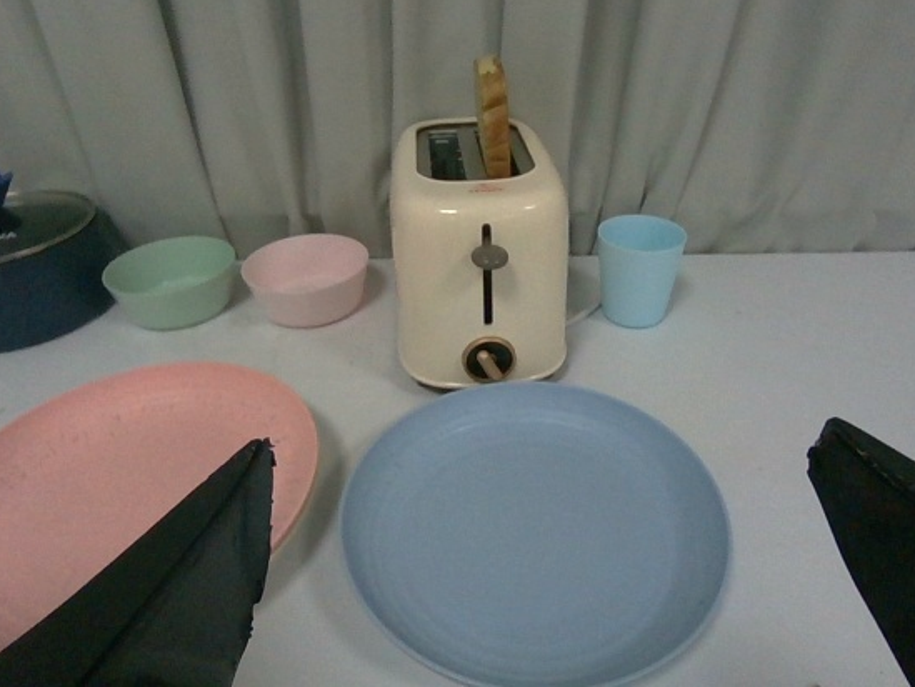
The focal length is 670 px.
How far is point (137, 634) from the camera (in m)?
0.064
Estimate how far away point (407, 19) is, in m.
0.576
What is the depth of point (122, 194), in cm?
67.8
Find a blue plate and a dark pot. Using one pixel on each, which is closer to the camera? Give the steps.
Blue plate: at (537, 532), depth: about 40.4 cm
Dark pot: at (15, 270), depth: about 56.6 cm
Compare the depths: 40.4 < 56.6
Closer to the camera: blue plate
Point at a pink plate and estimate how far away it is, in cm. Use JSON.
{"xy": [40, 507], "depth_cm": 42.6}
